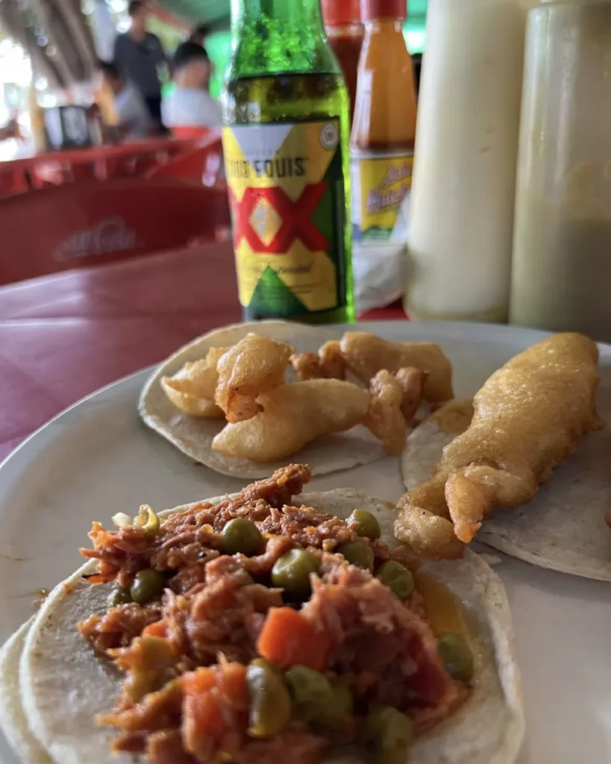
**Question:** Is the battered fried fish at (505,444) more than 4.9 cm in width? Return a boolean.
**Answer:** False

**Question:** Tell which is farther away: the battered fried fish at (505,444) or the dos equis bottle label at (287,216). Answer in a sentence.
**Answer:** It would be the dos equis bottle label.

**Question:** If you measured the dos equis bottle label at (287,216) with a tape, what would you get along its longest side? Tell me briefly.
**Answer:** Somewhere around 8.4 cm.

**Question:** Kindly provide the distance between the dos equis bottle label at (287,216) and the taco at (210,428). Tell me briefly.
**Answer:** Somewhere around 10.4 cm.

